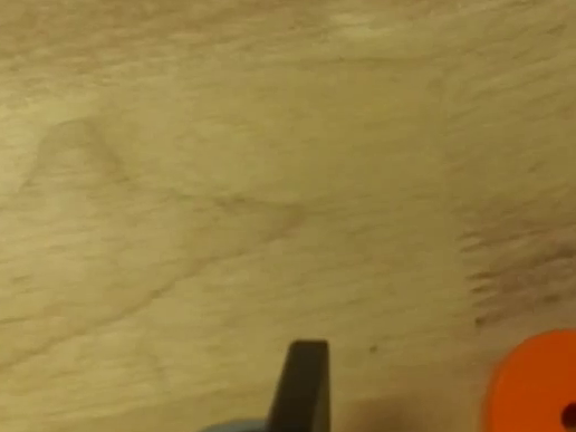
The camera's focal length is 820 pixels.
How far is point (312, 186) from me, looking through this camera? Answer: 0.191 meters
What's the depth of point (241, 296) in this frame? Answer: 0.185 meters
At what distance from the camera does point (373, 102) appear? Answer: 0.195 meters
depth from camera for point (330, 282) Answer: 0.183 meters
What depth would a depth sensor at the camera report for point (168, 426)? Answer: 0.179 meters
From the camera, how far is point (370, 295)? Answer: 0.181 meters
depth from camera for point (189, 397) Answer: 0.180 meters
